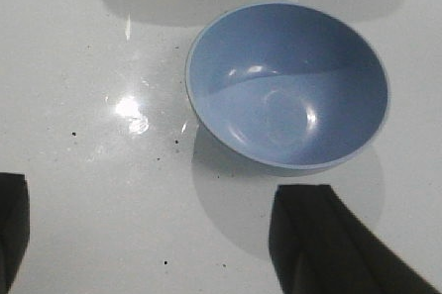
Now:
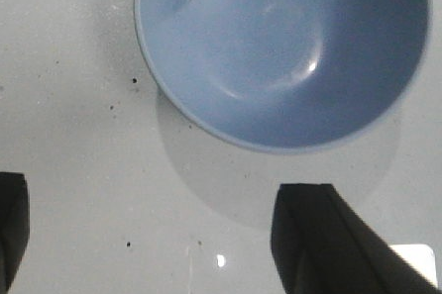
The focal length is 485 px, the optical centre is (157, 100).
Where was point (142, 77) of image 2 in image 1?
[182, 140]
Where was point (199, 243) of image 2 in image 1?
[223, 265]
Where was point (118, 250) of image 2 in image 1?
[156, 268]
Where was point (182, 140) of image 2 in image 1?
[211, 186]
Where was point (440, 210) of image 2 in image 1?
[423, 254]
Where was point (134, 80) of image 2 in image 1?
[176, 141]
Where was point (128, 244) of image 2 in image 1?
[164, 264]
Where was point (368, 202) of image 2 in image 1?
hidden
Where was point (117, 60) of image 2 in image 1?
[164, 127]
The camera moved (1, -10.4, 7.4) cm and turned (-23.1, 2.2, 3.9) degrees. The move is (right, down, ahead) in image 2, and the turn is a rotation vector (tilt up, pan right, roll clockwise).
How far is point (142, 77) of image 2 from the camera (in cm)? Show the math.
In image 1: (182, 140)
Lens distortion: small
Without the rotation = (182, 140) rotated by (23.1, -2.2, -3.9) degrees = (160, -62)
Shift in y = -62 − 77 = -139 px
Pixels from centre = -62 − 100 = -162 px
Depth = (focal length × move down − pixels from centre × move ahead) / shift = (485 × (-10.4) − (-162) × 7.4) / (-139) = (-5044 − (-1198.8)) / (-139) = -3845.2 / (-139) = 27.7 cm
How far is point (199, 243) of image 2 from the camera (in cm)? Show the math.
In image 1: (223, 265)
Lens distortion: small
Without the rotation = (223, 265) rotated by (23.1, -2.2, -3.9) degrees = (205, 59)
Shift in y = 59 − 243 = -184 px
Pixels from centre = 59 − 100 = -41 px
Depth = (focal length × move down − pixels from centre × move ahead) / shift = (485 × (-10.4) − (-41) × 7.4) / (-184) = (-5044 − (-303.4)) / (-184) = -4740.6 / (-184) = 25.8 cm
